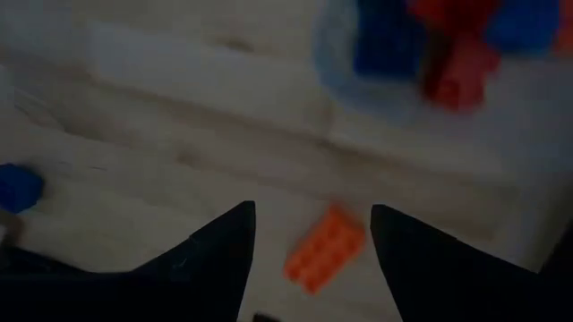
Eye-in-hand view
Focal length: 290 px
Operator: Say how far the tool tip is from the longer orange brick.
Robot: 0.106 meters.
